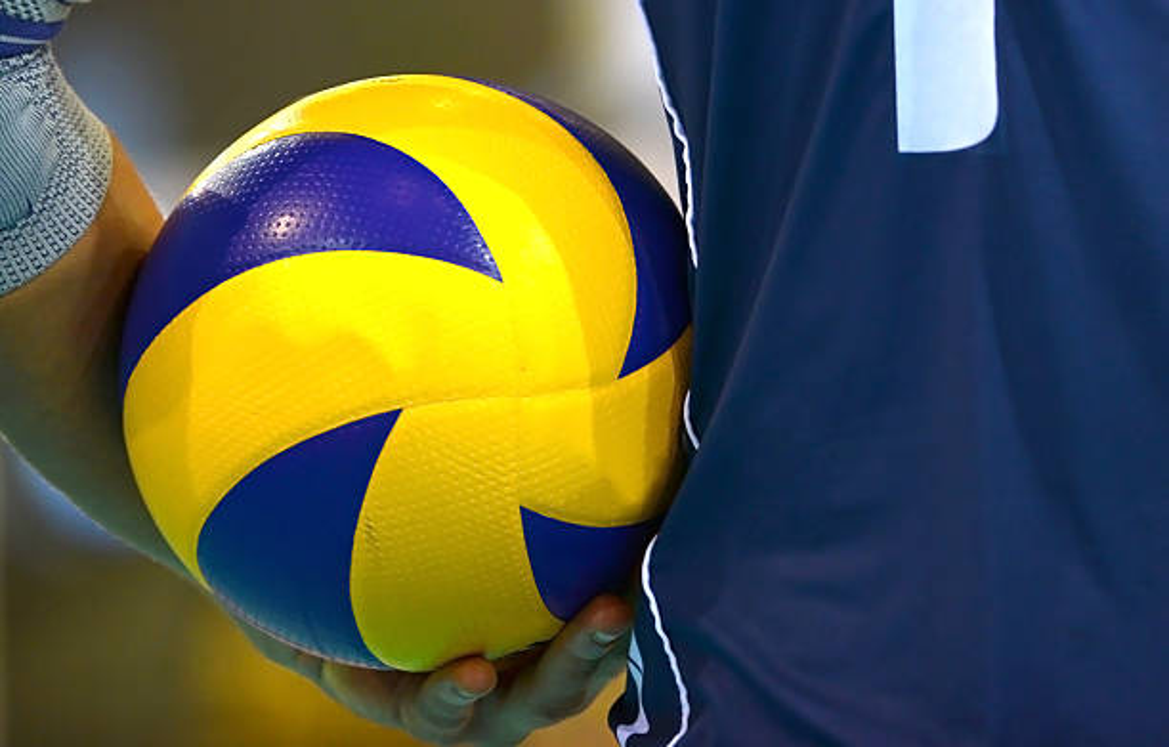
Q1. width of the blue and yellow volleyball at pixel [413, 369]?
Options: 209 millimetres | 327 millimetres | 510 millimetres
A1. 209 millimetres

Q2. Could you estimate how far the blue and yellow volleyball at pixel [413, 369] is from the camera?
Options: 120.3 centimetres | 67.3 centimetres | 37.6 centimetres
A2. 67.3 centimetres

